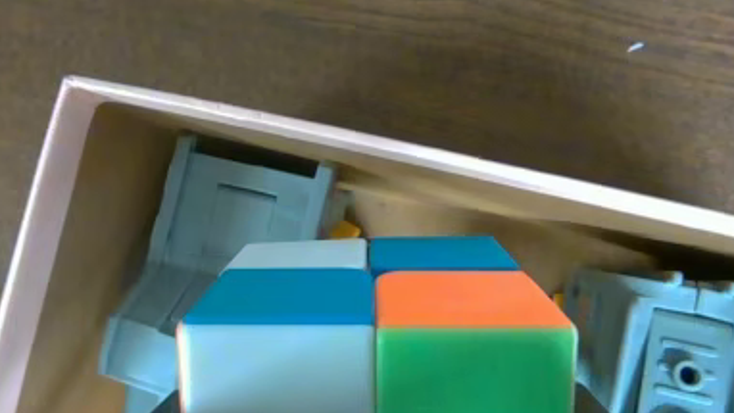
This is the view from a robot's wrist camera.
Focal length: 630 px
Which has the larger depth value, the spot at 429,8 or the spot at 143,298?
the spot at 429,8
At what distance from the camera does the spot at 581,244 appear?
0.215 m
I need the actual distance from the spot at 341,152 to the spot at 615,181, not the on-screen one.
0.119 m
